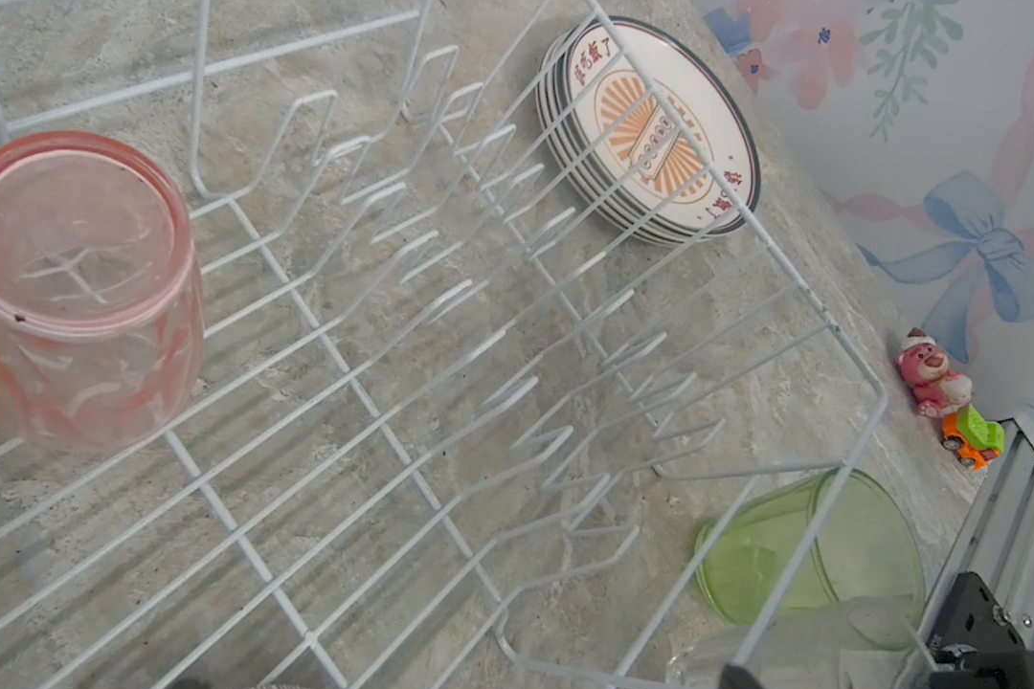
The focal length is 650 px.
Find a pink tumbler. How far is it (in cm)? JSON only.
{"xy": [71, 225], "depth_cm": 19.3}
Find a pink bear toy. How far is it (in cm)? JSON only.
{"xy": [938, 385], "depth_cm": 54.4}
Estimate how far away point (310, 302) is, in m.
0.343
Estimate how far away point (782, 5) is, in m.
0.636
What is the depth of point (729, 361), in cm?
47.7
